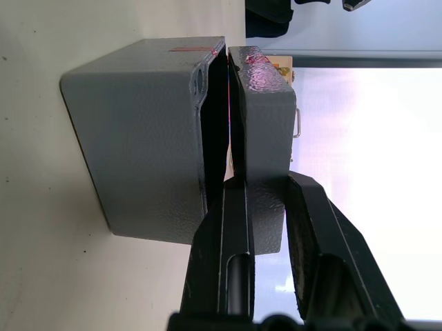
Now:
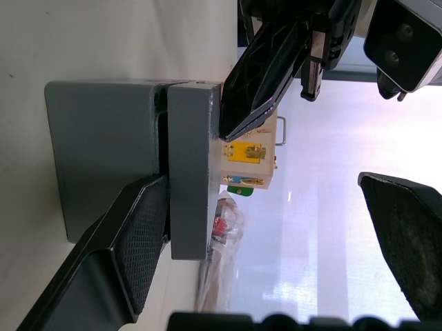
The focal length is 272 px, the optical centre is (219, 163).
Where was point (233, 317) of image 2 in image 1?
on the gripper
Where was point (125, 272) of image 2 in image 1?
on the gripper
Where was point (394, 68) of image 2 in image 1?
out of view
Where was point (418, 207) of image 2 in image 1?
on the gripper
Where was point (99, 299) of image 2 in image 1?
on the gripper
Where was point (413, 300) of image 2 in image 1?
on the gripper
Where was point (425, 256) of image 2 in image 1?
on the gripper
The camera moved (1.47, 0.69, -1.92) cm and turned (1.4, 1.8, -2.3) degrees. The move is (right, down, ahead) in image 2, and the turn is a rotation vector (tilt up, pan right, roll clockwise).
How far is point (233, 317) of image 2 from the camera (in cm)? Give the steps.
In image 1: it moves with the camera, so can't triangulate
Depth by eye ≈ 5.2 cm
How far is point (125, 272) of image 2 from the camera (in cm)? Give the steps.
In image 1: it moves with the camera, so can't triangulate
Depth by eye ≈ 6.4 cm
